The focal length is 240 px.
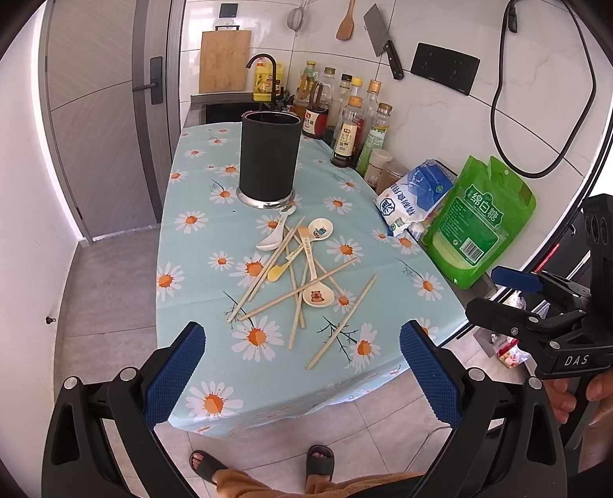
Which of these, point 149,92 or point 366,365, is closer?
point 366,365

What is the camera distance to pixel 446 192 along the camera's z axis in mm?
383

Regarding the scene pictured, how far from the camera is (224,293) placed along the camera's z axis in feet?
1.012

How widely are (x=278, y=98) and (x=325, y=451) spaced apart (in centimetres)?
169.2

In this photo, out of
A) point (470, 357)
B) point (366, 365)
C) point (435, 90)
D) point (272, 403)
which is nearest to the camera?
point (272, 403)

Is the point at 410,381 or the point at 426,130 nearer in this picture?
the point at 426,130

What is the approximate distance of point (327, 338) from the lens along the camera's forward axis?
0.948 feet

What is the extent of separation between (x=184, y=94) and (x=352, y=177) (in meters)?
1.081

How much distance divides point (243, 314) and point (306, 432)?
92.4 centimetres

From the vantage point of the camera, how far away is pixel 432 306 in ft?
1.141

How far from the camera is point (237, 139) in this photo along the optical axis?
673mm

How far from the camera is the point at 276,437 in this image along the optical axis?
0.813 meters

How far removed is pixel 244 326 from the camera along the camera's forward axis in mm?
281

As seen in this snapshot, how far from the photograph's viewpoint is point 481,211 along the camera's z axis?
1.096 ft

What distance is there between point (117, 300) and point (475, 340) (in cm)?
234.2

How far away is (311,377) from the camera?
0.249 metres

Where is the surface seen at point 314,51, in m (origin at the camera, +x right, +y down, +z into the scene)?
(0.035, -0.875, 0.802)

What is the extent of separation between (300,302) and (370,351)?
0.367ft

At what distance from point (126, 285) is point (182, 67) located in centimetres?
129.7

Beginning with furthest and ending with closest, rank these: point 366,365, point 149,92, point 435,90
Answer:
point 149,92 > point 435,90 > point 366,365

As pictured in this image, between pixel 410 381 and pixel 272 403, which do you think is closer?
pixel 272 403

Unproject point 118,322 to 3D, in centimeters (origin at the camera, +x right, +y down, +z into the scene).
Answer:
(-106.4, 40.7, 100.9)

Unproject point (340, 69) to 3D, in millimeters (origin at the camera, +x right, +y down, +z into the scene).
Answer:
(121, -633, 674)
